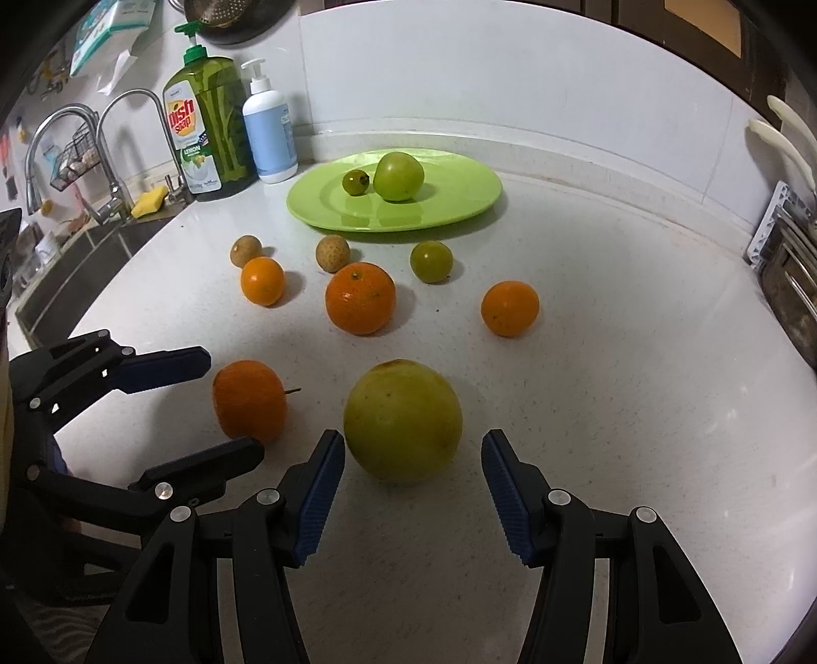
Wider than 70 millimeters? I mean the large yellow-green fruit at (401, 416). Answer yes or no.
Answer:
No.
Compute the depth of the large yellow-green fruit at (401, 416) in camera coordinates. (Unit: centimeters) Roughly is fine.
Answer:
Roughly 11 centimeters from the viewpoint.
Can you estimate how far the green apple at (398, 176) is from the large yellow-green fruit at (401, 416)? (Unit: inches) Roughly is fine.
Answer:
~9 inches
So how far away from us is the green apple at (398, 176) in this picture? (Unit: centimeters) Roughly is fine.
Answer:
I'd estimate 25 centimeters.
